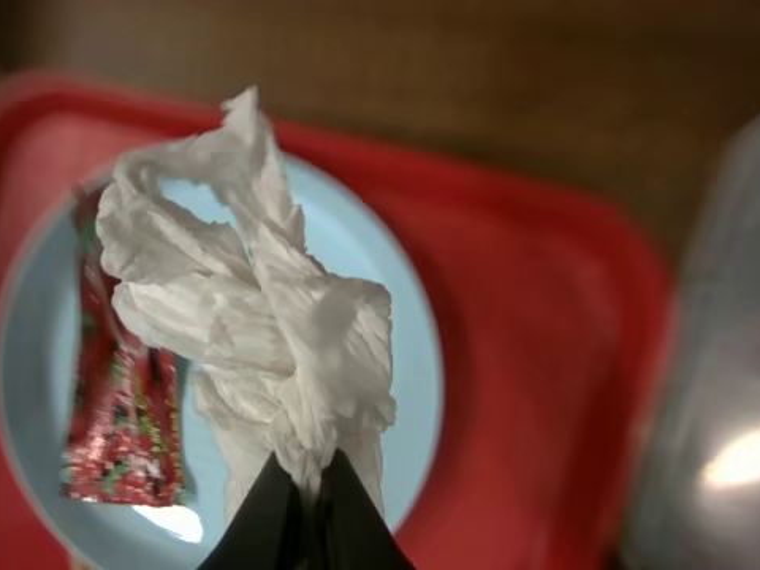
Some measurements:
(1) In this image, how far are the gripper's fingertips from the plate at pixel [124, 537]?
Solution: About 6.6 inches
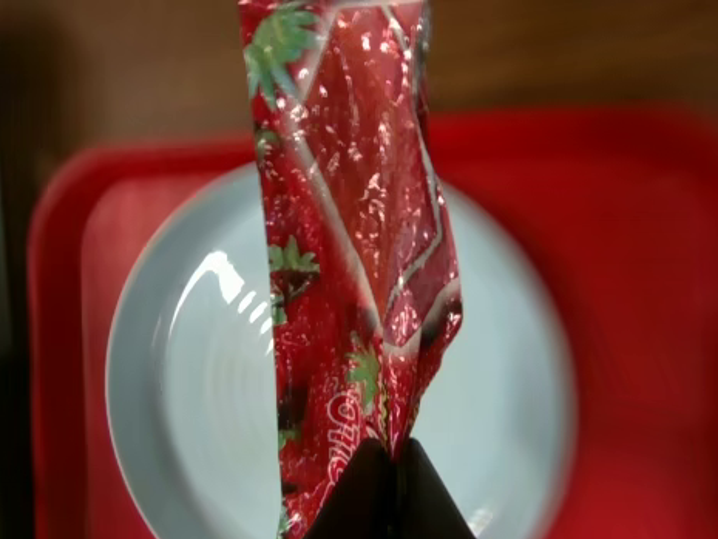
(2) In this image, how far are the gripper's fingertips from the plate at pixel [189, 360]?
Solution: About 6.0 inches
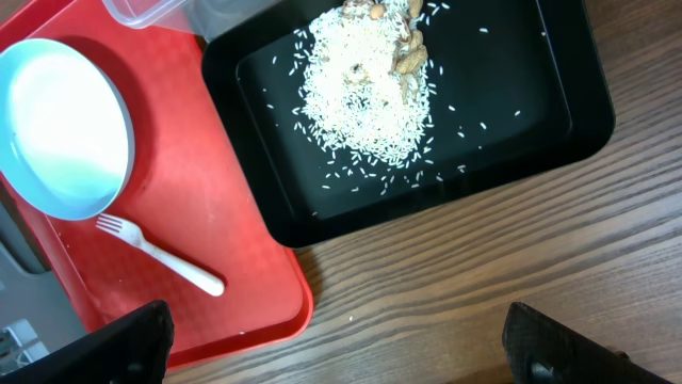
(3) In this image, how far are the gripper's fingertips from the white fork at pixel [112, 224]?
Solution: About 15.1 inches
